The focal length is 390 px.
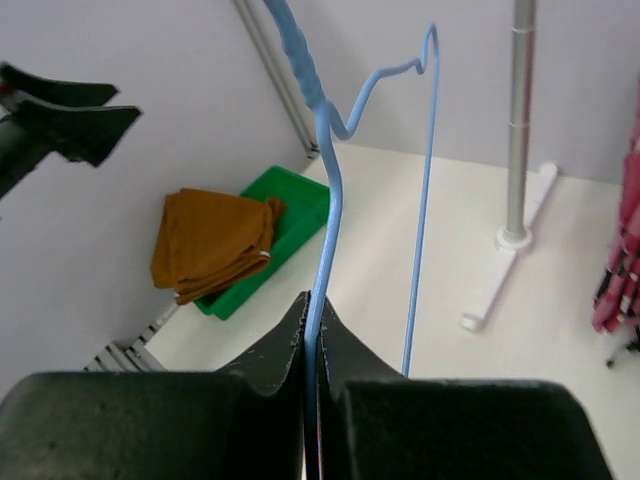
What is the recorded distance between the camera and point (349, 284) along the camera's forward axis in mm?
740

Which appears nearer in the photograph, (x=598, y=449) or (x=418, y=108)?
(x=598, y=449)

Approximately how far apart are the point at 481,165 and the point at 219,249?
58.1 centimetres

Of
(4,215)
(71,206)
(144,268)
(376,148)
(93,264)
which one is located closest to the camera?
(4,215)

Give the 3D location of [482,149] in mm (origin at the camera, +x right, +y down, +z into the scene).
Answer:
(330, -191, 790)

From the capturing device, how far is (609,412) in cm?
46.6

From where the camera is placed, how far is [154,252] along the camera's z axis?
856mm

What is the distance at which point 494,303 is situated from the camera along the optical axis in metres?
0.603

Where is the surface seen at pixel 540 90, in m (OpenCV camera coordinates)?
(0.359, -0.249, 0.630)

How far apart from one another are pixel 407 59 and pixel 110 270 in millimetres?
746

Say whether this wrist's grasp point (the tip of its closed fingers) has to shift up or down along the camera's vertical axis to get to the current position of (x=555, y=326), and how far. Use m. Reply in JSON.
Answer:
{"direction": "down", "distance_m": 0.098}

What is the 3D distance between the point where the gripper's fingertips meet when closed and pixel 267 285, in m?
0.680

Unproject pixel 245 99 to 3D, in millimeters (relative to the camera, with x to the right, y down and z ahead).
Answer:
(-183, -354, 960)

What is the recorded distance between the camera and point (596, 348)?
516mm

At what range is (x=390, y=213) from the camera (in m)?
0.821

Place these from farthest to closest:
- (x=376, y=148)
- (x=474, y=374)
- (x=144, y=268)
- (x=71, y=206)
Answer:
(x=376, y=148)
(x=144, y=268)
(x=71, y=206)
(x=474, y=374)

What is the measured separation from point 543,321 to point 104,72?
86.5cm

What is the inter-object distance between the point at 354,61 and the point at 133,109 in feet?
1.701

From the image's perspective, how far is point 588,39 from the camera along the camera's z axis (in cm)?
53.8

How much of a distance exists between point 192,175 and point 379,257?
0.481 m

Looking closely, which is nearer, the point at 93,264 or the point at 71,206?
the point at 71,206

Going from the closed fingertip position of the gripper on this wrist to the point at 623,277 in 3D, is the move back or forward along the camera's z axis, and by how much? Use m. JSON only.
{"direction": "forward", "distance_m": 0.256}

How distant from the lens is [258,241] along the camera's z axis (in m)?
0.785

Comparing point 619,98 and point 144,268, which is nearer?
point 619,98

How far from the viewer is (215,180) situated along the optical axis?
0.963 m

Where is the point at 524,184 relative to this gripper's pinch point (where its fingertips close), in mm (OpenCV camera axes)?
(295, -104, 404)

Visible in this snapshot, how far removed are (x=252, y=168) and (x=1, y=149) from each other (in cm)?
64.6
